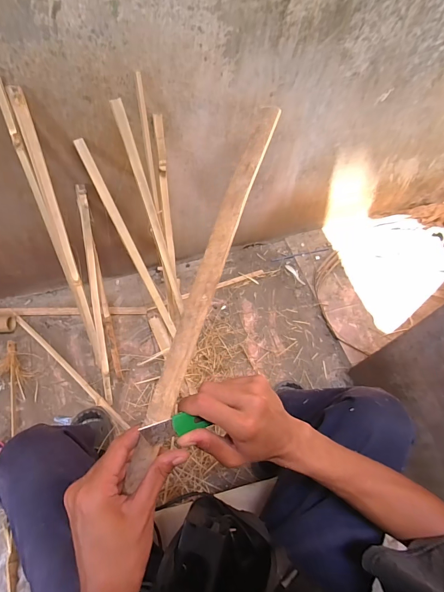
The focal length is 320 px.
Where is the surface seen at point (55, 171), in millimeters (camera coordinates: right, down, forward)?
(-409, -298, 770)

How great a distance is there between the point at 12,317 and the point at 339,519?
3.523 feet

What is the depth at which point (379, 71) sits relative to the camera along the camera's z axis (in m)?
0.884

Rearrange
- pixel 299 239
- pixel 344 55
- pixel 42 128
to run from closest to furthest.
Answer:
pixel 42 128
pixel 344 55
pixel 299 239

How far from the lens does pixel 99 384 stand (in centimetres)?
96.8

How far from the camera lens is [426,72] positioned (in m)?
0.945

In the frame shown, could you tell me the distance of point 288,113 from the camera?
887 millimetres

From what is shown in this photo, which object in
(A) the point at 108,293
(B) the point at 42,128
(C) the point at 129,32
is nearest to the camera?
(C) the point at 129,32

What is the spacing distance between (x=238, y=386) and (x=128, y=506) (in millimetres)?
151

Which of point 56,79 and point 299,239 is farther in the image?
point 299,239

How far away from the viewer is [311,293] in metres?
1.199

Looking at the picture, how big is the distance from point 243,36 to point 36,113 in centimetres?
45.2

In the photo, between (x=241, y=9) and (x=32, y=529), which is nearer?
(x=32, y=529)

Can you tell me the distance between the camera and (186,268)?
1235 millimetres

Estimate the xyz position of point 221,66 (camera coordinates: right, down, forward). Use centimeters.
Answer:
(-0.7, -48.6, 72.6)

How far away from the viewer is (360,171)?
3.790 ft

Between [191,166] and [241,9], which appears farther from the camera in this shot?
[191,166]

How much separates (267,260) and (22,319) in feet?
2.994

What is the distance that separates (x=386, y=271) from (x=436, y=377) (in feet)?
2.265

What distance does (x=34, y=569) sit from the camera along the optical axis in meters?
0.378

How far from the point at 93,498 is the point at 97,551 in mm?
41

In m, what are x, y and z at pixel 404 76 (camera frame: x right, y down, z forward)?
(0.466, -0.563, 0.924)

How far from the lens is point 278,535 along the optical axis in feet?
1.638
